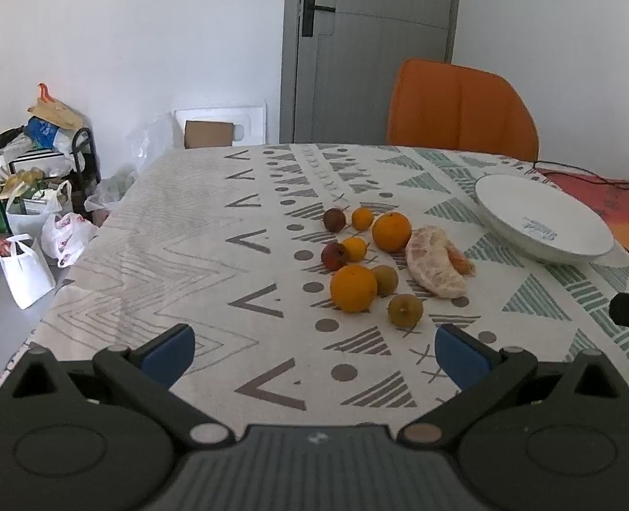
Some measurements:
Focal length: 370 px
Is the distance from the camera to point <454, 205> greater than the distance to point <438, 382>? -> Yes
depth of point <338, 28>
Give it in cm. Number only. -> 148.1
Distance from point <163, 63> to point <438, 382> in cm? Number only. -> 176.5
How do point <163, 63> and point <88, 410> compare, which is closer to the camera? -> point <88, 410>
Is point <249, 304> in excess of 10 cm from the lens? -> Yes
